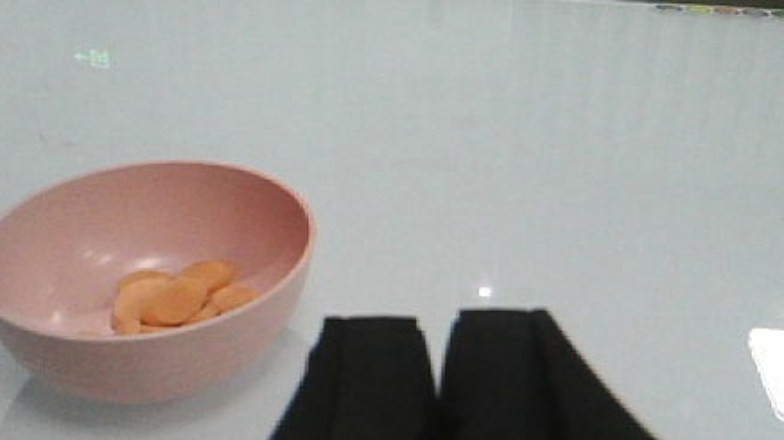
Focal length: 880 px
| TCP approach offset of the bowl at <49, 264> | 9 inches. |
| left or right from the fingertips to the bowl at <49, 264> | Left. |
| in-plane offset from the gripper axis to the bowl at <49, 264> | Left by 6 inches, down by 4 inches. |
